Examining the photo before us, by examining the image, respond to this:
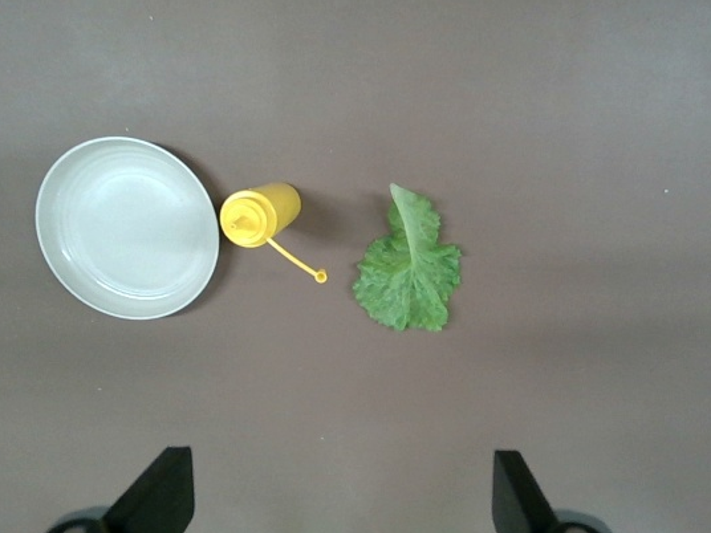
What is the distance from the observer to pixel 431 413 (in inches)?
24.18

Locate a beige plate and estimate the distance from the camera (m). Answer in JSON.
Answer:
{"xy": [126, 226], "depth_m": 0.579}

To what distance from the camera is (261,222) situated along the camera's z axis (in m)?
0.420

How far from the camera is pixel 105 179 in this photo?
56.8 cm

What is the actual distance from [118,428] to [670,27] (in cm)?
76.9

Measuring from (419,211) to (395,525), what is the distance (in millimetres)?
414

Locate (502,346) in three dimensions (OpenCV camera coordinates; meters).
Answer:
(0.171, 0.094, 0.588)

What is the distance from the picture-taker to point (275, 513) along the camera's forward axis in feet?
2.176

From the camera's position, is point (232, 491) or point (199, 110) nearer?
point (199, 110)

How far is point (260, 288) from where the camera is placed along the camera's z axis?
59.2 cm

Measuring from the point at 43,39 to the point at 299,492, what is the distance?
59.0 centimetres

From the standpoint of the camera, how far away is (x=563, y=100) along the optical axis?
1.708 feet

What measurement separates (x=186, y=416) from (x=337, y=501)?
0.219 metres

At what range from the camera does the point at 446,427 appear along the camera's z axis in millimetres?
618

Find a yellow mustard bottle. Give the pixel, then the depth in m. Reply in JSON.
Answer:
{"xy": [259, 215], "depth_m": 0.419}

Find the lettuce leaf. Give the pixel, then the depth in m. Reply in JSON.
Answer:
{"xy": [409, 263], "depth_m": 0.553}

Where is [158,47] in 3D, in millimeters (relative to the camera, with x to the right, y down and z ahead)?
(-202, -225, 538)

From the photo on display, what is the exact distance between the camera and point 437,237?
22.20 inches

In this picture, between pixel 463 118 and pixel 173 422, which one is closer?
pixel 463 118

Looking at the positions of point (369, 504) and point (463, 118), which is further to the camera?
point (369, 504)
